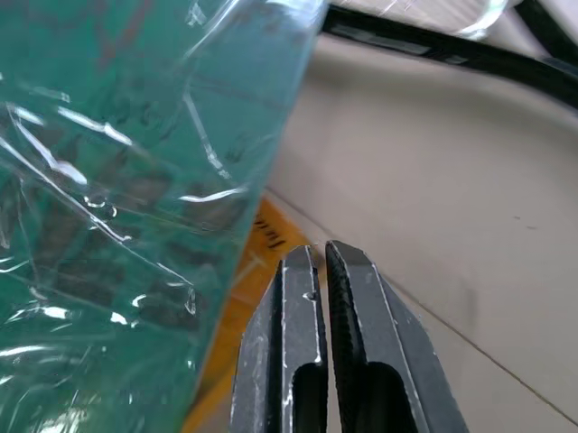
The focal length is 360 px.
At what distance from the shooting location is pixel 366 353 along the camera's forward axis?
2.42 inches

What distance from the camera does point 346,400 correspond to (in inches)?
2.74

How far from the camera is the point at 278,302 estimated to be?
0.237ft

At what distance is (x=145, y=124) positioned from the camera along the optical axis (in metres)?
0.108

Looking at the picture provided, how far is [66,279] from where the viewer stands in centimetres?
9.0

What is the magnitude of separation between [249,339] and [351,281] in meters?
0.025

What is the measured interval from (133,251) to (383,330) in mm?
67

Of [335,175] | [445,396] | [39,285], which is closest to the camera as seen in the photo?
[445,396]

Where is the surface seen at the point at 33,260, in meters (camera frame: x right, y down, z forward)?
(-0.064, 0.012, 0.091)

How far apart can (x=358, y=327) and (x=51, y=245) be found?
8.0 cm

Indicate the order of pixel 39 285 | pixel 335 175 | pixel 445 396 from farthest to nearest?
pixel 335 175, pixel 39 285, pixel 445 396

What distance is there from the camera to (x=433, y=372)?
0.061 m

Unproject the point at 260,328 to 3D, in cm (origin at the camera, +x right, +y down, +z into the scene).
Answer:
(-0.4, 2.2, 6.8)

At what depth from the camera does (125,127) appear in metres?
0.107

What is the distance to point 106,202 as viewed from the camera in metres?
0.098

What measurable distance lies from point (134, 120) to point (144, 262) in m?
0.044

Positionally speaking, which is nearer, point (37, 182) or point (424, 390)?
point (424, 390)

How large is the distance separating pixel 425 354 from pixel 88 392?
7.6 cm

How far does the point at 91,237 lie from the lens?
3.73 inches

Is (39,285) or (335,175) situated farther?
(335,175)

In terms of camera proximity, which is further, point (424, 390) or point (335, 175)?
point (335, 175)

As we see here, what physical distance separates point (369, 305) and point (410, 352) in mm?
11

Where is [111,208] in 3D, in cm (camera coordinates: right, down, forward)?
(-4.8, -0.2, 9.8)
